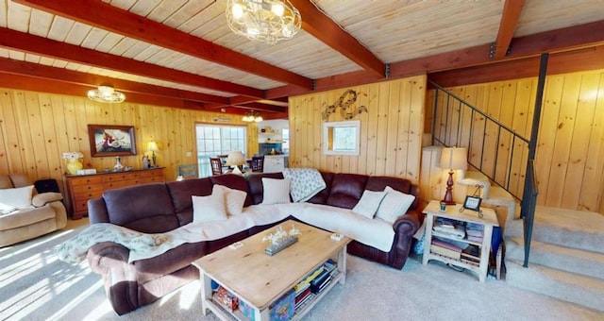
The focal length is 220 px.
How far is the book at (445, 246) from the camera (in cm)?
243.2
